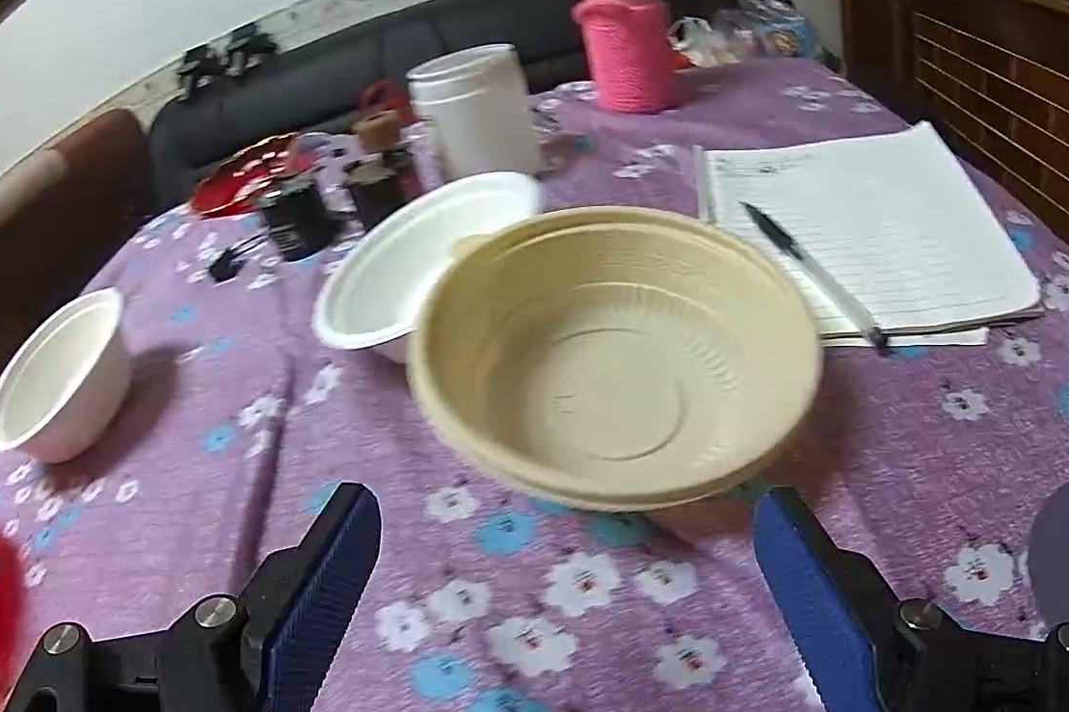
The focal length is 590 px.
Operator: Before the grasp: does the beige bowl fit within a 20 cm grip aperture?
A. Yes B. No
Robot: A. Yes
